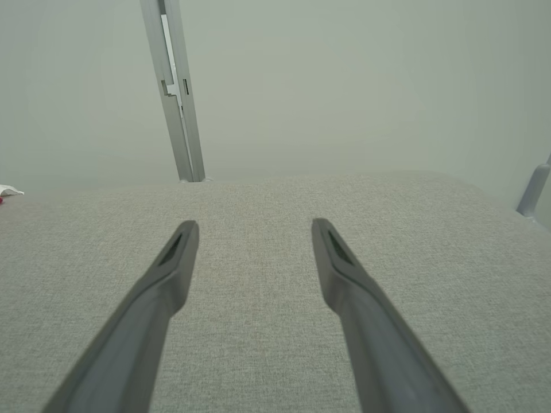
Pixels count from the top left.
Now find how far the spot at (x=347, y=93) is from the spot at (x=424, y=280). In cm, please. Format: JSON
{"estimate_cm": 55}
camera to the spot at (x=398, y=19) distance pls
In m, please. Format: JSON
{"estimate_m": 0.63}
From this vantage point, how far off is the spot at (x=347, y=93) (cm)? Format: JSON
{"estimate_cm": 70}
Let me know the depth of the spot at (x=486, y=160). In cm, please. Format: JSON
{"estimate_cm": 82}
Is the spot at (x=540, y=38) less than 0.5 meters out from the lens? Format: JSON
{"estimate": false}
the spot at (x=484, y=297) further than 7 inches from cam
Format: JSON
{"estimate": true}
